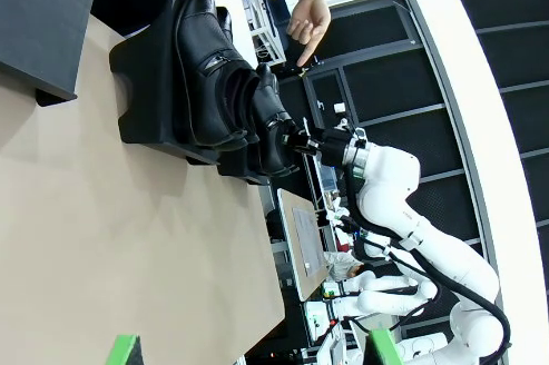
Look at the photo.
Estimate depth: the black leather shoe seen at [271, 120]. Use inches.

About 35.9 in

